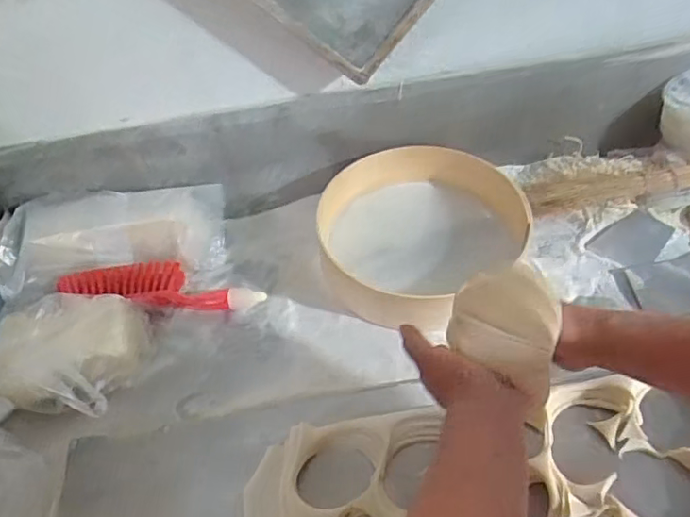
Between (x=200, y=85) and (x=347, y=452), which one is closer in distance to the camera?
(x=347, y=452)

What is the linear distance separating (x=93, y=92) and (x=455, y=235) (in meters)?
0.59

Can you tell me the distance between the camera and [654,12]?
0.86 meters

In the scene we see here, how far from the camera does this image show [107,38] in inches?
29.40

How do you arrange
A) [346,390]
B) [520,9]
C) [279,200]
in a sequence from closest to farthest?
[346,390]
[520,9]
[279,200]

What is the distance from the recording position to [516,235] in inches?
36.29

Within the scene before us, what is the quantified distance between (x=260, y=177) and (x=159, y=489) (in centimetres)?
51.4

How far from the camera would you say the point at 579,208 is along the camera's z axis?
915mm

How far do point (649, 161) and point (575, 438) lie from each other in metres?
0.55

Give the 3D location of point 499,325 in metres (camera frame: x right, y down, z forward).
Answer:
(0.130, 0.056, 0.477)

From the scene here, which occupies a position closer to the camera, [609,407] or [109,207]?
[609,407]

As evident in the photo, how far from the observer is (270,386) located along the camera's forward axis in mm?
733

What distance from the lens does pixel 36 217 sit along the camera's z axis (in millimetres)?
867

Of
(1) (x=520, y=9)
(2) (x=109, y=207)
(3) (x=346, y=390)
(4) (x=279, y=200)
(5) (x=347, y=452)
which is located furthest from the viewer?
(4) (x=279, y=200)

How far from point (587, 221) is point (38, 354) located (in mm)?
813

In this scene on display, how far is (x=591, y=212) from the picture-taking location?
91.3 cm

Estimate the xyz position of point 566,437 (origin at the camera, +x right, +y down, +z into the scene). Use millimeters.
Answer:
(246, 199, 633)

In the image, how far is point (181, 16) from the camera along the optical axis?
723 millimetres

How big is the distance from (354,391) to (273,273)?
27.5cm

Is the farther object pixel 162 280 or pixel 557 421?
pixel 162 280

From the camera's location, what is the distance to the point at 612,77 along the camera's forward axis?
91.3 centimetres

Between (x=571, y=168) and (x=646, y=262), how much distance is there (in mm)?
208

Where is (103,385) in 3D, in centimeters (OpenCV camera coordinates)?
(-31.0, 16.3, 72.1)
